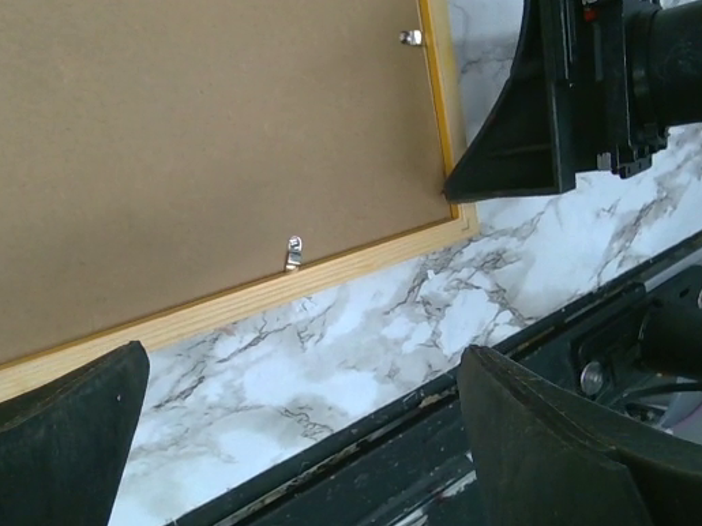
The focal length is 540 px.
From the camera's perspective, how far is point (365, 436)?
35.0 centimetres

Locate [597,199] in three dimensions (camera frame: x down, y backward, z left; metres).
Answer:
(-0.052, -0.450, -0.203)

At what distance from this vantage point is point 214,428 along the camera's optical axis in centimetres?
29.3

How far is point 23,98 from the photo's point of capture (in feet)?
0.765

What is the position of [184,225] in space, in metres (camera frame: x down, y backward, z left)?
(-0.019, -0.275, 0.086)

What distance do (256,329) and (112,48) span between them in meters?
0.159

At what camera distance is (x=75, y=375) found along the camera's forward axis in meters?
0.113

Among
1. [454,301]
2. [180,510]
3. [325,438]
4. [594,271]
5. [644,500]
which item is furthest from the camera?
[594,271]

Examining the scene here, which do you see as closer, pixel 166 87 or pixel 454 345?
pixel 166 87

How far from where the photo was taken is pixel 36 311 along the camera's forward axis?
241mm

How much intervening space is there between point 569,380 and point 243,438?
28.9cm

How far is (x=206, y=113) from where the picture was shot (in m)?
0.276

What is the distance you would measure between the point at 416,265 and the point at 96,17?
0.745 feet

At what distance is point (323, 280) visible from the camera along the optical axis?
310 mm

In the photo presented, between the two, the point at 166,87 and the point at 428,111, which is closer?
the point at 166,87

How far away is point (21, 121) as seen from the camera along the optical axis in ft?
0.764

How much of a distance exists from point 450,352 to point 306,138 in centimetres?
18.1

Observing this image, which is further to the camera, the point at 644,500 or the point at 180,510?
the point at 180,510

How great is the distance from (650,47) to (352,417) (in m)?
0.257

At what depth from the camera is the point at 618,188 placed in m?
0.463

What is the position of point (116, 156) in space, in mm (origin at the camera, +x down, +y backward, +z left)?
(-52, -255, 113)

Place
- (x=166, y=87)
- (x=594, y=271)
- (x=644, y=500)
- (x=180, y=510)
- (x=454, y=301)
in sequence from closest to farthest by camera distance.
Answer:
(x=644, y=500) → (x=166, y=87) → (x=180, y=510) → (x=454, y=301) → (x=594, y=271)

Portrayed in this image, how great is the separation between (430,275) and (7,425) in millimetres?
301
